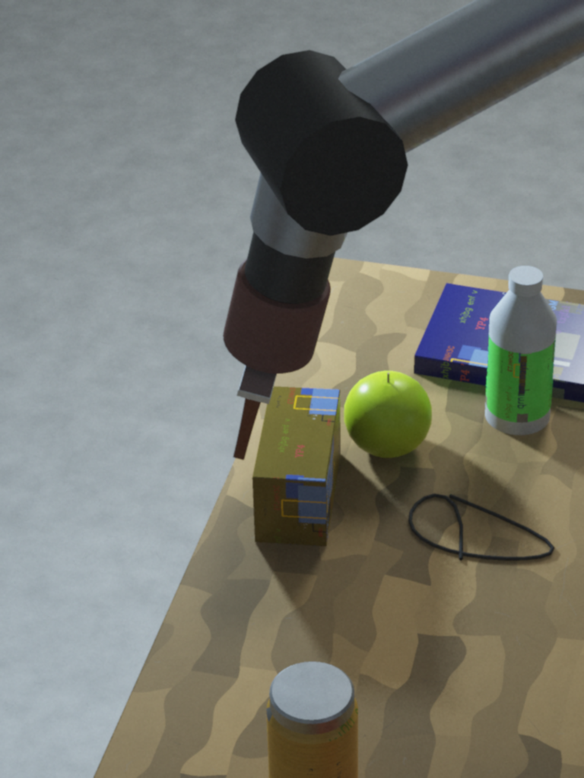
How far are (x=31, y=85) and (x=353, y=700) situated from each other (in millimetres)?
3095

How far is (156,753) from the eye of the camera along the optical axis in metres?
1.589

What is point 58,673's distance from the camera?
9.739 ft

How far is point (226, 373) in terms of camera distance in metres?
3.535

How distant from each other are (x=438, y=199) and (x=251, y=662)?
239.8 centimetres

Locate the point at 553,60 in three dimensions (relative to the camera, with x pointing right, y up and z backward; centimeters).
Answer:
(16.8, 21.2, -131.0)

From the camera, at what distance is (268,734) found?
1.467 meters

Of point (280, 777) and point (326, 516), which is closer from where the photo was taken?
point (280, 777)

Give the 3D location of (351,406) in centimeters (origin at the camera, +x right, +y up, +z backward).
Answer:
(5.4, -1.6, -184.0)

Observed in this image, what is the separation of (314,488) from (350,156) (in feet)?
1.714

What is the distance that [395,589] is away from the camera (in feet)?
5.677

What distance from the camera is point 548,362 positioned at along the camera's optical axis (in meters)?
1.852

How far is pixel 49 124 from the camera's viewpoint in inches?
166.29

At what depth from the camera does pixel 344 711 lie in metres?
1.438

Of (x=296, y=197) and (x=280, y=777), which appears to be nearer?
(x=296, y=197)

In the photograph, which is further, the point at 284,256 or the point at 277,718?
the point at 277,718

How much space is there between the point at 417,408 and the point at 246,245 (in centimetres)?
205.4

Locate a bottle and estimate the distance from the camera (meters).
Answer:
[521, 356], 1.836 meters
